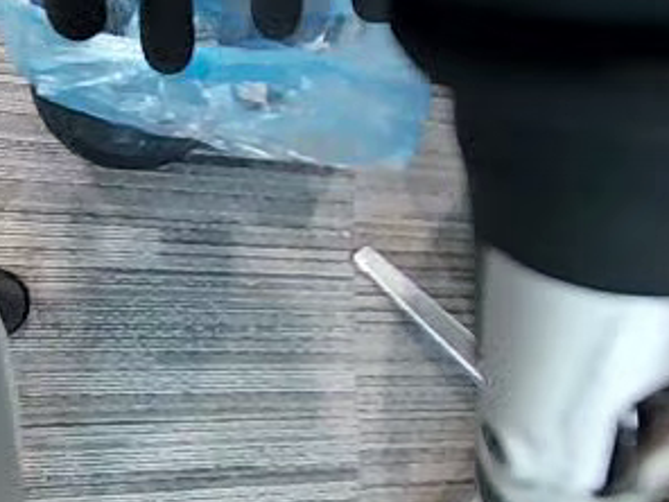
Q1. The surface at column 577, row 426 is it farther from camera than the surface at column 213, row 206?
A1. no

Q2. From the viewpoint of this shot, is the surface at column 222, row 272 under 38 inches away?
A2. yes

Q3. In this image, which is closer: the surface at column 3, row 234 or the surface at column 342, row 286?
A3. surface at column 3, row 234

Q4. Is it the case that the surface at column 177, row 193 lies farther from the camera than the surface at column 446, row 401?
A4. no

